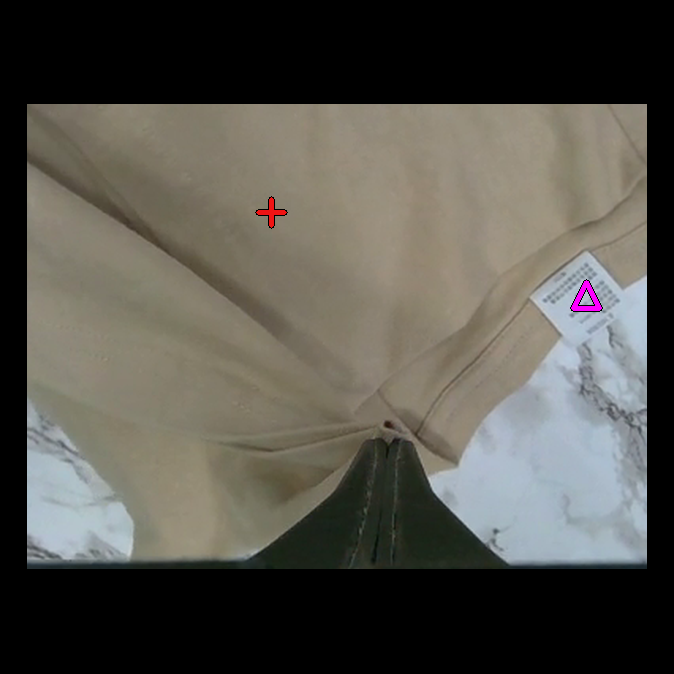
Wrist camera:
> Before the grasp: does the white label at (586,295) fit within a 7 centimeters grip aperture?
yes
